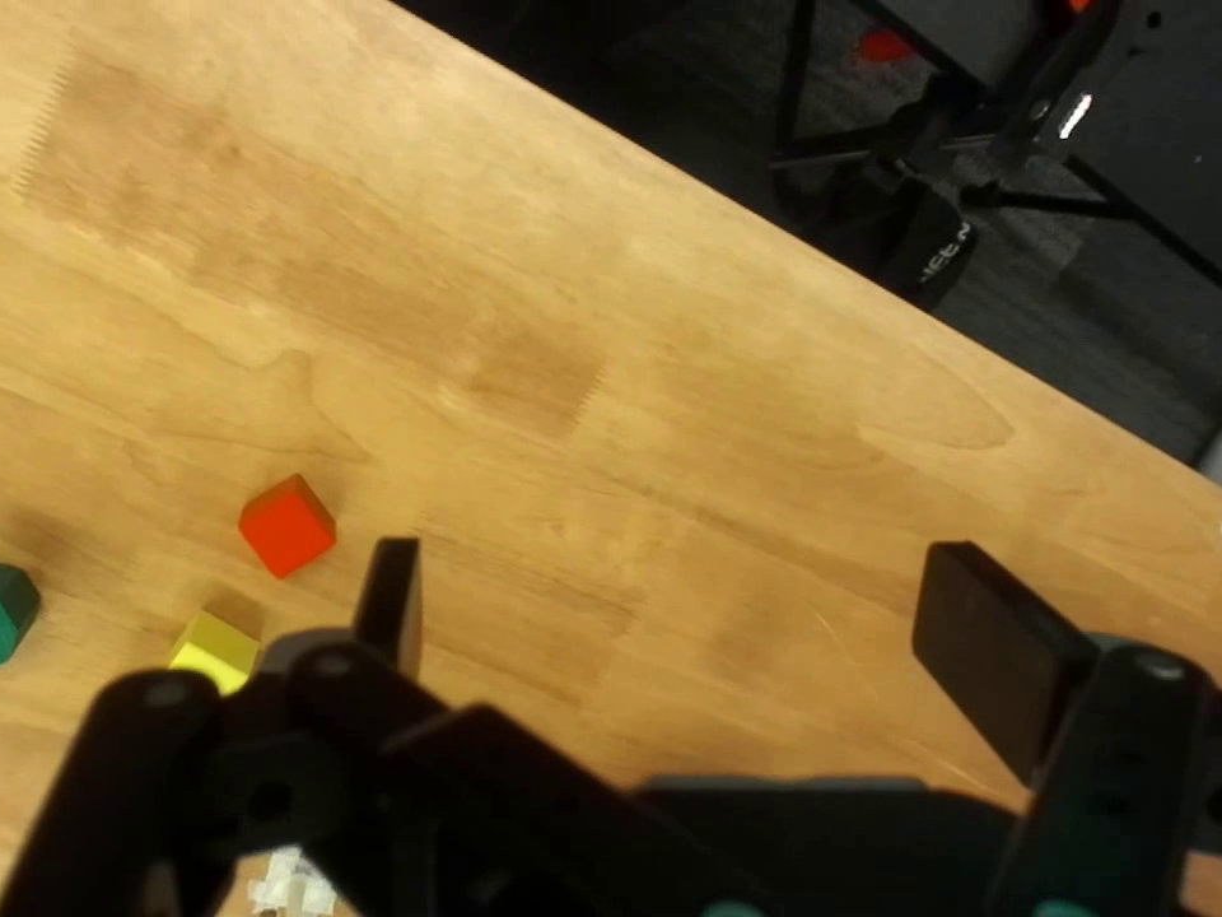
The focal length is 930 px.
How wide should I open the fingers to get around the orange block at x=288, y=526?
3.7 cm
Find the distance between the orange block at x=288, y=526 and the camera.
42.5 cm
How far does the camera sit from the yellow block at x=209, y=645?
44.1 cm
